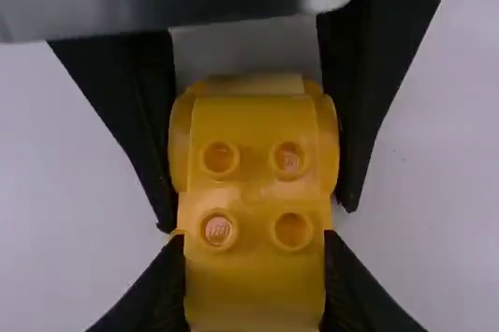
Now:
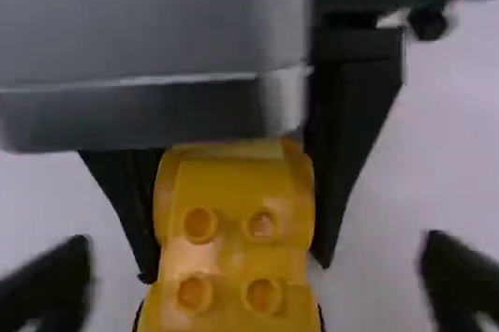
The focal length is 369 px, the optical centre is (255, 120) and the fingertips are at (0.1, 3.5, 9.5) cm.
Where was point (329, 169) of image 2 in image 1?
[352, 106]
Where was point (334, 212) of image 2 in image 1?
[360, 150]
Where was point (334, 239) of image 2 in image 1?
[362, 178]
